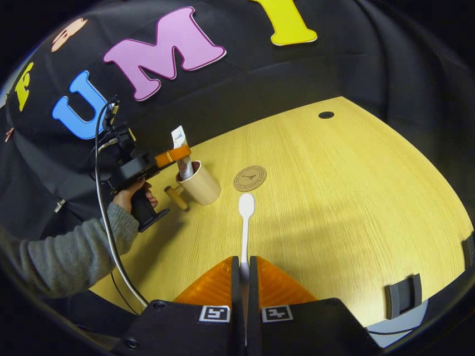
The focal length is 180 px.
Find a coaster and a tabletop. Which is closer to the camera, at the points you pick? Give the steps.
Coaster: at (250, 177), depth ≈ 45.8 cm
Tabletop: at (353, 199), depth ≈ 27.6 cm
Depths: 27.6 < 45.8
Closer: tabletop
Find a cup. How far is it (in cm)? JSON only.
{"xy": [201, 185], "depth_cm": 42.1}
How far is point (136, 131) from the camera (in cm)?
64.3
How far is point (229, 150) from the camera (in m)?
0.604
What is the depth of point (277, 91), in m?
0.572
